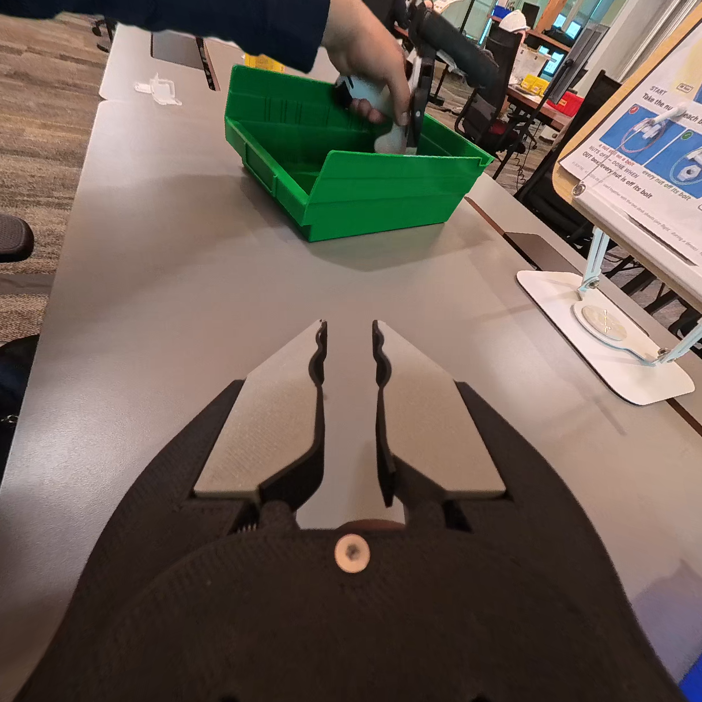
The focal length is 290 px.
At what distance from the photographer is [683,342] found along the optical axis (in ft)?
1.062

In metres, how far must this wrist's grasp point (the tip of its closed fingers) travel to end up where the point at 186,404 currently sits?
0.128

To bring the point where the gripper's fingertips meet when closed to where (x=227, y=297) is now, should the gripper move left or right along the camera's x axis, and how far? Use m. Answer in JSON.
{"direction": "left", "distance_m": 0.110}

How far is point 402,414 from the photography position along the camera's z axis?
8.2 centimetres

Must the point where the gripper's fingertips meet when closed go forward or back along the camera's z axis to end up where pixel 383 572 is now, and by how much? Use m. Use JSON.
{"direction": "back", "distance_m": 0.105}

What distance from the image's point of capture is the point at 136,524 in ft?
0.187

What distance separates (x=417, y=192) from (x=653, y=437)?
0.374m

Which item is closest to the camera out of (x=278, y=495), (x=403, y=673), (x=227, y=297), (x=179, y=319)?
(x=403, y=673)

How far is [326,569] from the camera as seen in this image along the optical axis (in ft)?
0.157

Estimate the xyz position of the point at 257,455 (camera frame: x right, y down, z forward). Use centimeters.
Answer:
(-2.3, 2.5, 7.1)

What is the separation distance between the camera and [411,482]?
6.8cm

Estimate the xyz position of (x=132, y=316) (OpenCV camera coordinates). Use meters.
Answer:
(-0.167, -0.026, 0.225)

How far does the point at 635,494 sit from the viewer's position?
253mm

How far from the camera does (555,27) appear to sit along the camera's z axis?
3.970 m

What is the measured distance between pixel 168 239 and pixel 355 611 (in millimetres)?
336

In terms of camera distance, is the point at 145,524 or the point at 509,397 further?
the point at 509,397

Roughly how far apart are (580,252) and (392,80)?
2.010 metres

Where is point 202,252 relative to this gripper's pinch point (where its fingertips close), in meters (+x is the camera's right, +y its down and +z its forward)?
(-0.145, -0.082, 0.135)

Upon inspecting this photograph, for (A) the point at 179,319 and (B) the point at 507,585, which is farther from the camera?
(A) the point at 179,319

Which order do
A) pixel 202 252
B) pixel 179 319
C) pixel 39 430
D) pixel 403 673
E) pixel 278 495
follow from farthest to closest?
pixel 202 252 > pixel 179 319 > pixel 39 430 > pixel 278 495 > pixel 403 673

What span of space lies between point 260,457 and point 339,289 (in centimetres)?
25.6

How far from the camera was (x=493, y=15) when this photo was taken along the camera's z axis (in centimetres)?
406.1

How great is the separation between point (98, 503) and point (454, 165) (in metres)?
0.460

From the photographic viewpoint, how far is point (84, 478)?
158 mm

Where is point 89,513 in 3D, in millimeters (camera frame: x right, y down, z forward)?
(-133, 83, 150)

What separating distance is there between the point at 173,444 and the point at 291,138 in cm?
49.3

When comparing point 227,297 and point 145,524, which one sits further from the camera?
point 227,297
